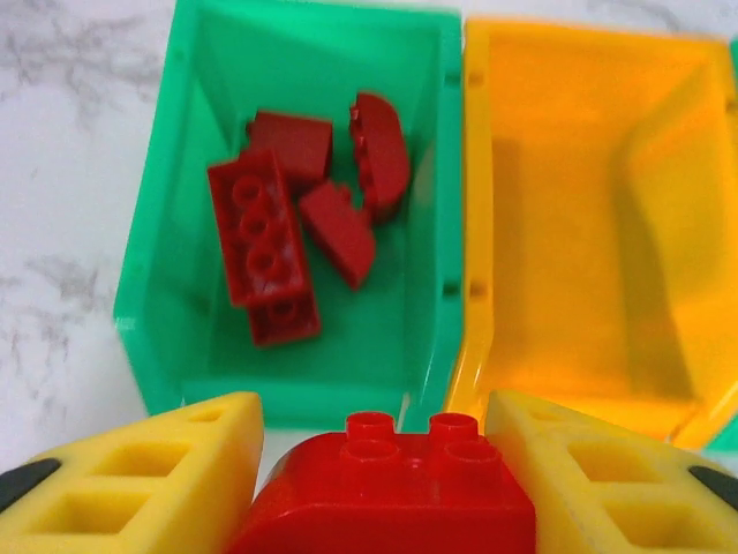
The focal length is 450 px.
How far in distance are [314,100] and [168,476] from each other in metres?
0.21

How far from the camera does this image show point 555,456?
0.07 m

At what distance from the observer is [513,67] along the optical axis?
210 mm

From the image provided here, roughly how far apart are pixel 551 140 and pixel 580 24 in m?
0.10

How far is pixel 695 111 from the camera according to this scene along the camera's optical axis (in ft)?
0.68

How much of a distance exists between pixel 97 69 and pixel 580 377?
0.32m

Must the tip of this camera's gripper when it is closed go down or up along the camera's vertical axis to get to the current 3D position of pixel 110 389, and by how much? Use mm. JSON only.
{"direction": "down", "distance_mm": 26}

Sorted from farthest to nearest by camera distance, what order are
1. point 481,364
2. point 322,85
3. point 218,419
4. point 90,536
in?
point 322,85, point 481,364, point 218,419, point 90,536

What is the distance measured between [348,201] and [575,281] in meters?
0.13

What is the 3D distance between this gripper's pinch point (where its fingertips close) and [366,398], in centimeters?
9.0

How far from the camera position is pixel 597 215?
25.8 cm

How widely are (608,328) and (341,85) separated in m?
0.19

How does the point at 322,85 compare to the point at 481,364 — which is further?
the point at 322,85

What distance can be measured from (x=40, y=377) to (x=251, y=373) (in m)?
0.10

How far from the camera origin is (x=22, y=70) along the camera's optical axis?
25.9 centimetres

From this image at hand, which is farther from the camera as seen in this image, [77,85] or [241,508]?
[77,85]

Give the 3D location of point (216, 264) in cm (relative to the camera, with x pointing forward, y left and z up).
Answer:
(23.3, 7.8, 0.5)

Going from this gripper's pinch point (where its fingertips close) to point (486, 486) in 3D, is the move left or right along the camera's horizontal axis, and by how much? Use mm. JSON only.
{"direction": "right", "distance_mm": 17}

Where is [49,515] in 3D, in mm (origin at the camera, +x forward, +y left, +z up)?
(55, 39, -30)

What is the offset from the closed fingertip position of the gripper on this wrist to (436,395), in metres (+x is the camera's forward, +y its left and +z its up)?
(0.080, -0.026, -0.017)

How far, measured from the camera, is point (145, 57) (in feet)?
0.88

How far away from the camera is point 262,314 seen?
0.692ft

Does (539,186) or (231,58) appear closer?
(231,58)

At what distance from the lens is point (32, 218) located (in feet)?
0.78

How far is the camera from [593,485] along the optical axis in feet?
0.20

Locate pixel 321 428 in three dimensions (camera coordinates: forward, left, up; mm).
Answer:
(192, 20, -65)

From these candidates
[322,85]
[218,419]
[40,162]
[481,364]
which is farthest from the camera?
[40,162]
